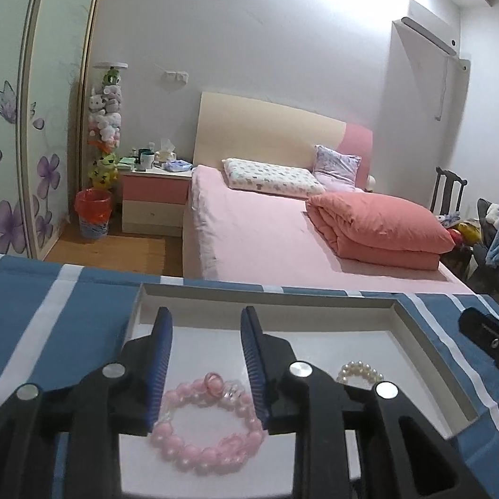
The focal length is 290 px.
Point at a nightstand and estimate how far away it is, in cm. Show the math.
Location: (154, 195)
Opposite edges: (150, 234), (155, 167)
Apparent size = √((155 - 150)² + (234 - 167)²) = 67 px
Actual size ≈ 45.9 cm
Depth = focal length · actual size / apparent size = 290 · 45.9 / 67 = 198.7 cm
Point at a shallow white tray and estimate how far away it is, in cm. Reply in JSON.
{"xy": [330, 332], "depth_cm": 30.0}
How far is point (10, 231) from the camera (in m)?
1.182
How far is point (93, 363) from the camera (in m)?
0.224
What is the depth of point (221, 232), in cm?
120.9
